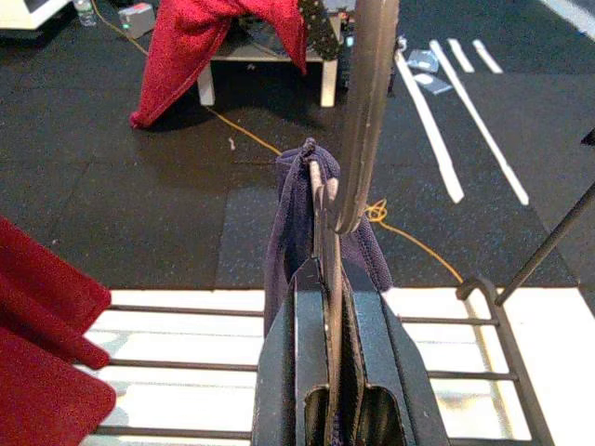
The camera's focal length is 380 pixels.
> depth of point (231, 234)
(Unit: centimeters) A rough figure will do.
101 centimeters.
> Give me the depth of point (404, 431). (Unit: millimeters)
64 millimeters.
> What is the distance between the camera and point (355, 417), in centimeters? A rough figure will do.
7 centimeters.
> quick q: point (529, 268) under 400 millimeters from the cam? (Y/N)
N.
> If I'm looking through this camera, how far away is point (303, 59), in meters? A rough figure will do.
1.10 meters.
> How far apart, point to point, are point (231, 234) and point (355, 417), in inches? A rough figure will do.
38 inches.
